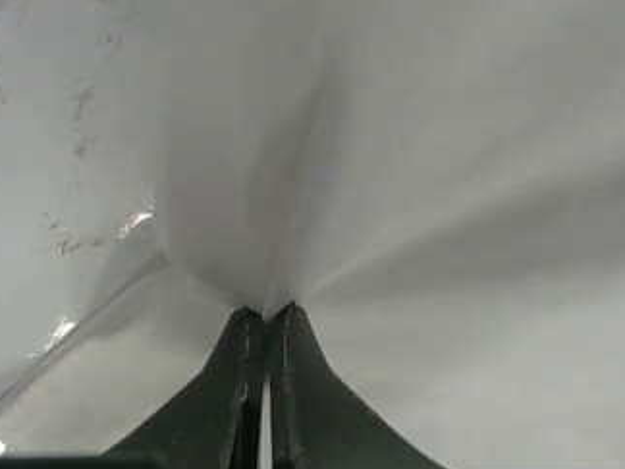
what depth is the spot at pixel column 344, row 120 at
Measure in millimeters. 156
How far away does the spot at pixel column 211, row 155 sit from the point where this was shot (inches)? 6.2
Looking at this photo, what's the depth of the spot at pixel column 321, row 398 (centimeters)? 9.6
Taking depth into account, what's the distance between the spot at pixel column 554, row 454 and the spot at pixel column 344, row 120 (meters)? 0.151
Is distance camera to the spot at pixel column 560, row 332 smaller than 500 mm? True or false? True
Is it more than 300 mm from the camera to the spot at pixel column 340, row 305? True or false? False
